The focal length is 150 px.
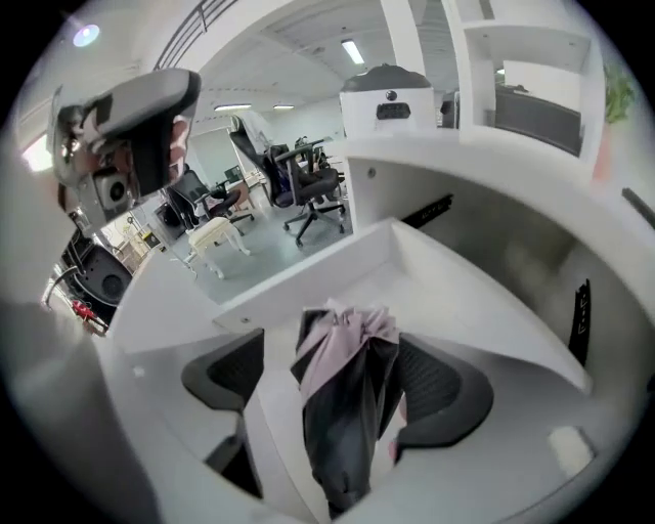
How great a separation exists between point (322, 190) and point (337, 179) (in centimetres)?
17.8

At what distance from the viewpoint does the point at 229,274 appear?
1294mm

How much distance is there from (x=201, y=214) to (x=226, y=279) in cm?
88.3

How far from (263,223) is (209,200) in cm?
72.8

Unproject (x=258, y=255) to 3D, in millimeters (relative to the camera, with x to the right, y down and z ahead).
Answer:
(-689, -28, 1414)

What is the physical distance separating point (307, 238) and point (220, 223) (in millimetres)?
757

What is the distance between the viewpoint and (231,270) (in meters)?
1.333

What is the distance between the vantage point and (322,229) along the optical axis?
1486 millimetres

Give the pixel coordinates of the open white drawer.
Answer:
(306, 289)

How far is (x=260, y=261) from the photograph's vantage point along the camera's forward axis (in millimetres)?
1332

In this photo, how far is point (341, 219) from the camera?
152.5cm

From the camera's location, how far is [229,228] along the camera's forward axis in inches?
46.32

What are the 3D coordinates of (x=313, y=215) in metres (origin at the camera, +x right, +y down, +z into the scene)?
(-0.151, -0.405, 1.421)

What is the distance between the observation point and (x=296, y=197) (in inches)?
40.52

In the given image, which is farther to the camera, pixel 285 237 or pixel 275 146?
pixel 285 237

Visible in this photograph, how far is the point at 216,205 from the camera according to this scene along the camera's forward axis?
1.479 meters
